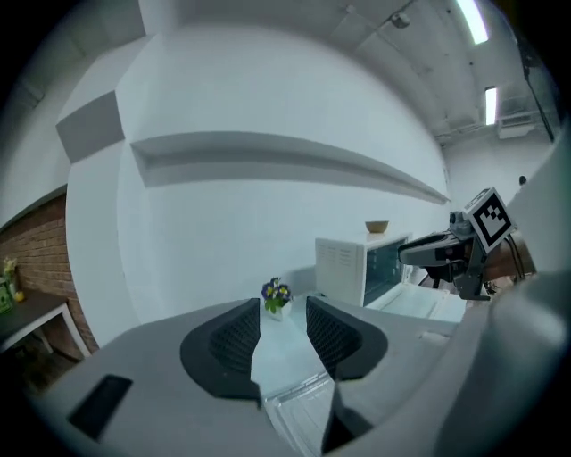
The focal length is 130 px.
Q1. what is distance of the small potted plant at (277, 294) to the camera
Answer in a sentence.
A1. The estimated depth of the small potted plant at (277, 294) from the camera is 419 millimeters.

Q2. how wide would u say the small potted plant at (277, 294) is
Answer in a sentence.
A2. Edge to edge, the small potted plant at (277, 294) spans 88 millimeters.

